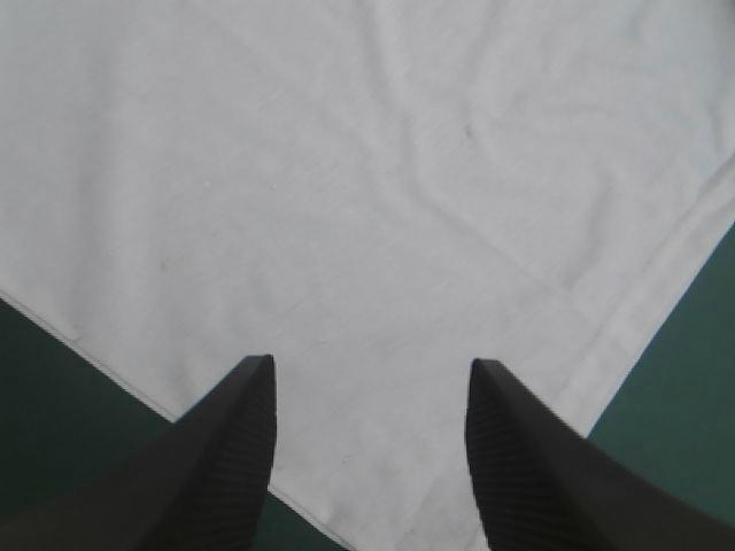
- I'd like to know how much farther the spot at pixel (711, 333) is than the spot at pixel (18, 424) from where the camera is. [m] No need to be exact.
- 0.05 m
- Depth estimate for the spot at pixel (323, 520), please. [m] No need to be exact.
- 0.28 m
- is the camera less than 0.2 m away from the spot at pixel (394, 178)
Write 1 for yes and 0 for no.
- 0
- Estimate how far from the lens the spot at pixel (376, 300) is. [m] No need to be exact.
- 0.28 m
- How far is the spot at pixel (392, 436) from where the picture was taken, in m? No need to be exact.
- 0.28 m
